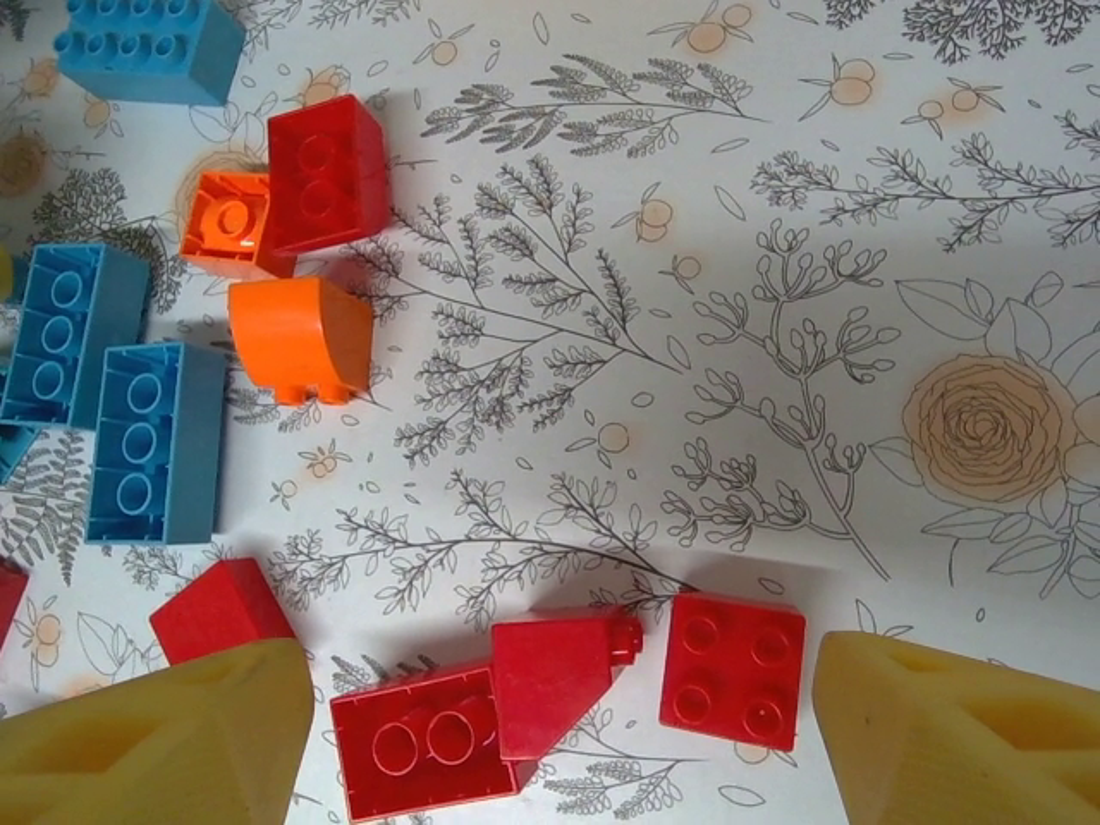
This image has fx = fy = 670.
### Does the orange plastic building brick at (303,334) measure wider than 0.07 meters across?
Nope.

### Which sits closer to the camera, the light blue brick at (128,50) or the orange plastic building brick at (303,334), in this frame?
The orange plastic building brick.

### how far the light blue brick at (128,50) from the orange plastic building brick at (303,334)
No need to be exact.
0.15 meters.

